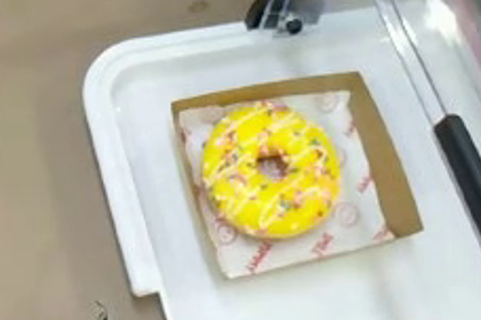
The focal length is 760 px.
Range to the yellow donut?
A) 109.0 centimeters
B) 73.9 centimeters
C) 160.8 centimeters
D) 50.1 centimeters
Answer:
D) 50.1 centimeters
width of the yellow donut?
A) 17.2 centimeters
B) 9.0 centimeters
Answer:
B) 9.0 centimeters
